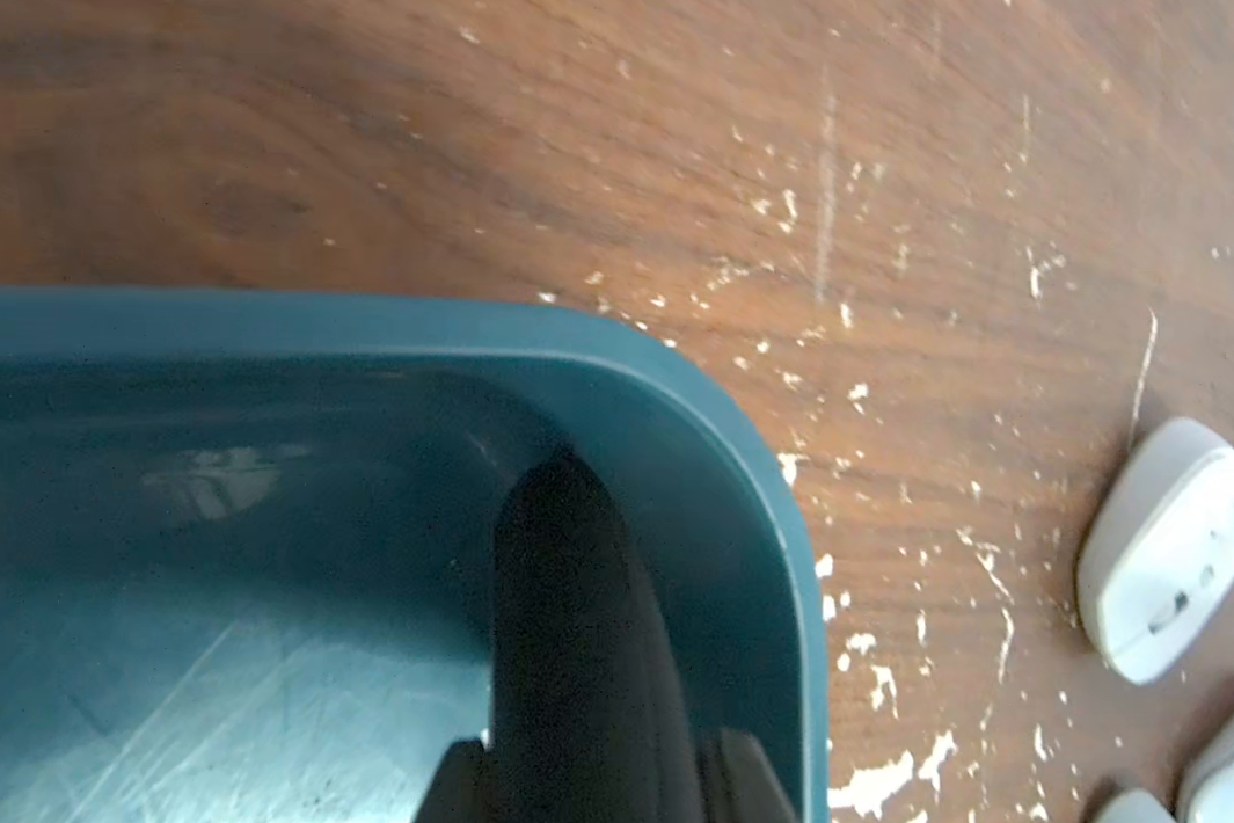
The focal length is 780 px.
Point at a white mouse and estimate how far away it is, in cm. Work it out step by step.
Position in the image: (1170, 533)
Opposite edges: (1100, 653), (1228, 444)
Size in the image = √((1228 - 1100)² + (653 - 444)²) = 245 px
Actual size ≈ 8.5 cm
Distance from the camera = focal length · actual size / size in the image = 780 · 8.5 / 245 = 27.1 cm
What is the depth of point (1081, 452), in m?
0.281
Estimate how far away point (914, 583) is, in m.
0.228
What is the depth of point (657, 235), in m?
0.176
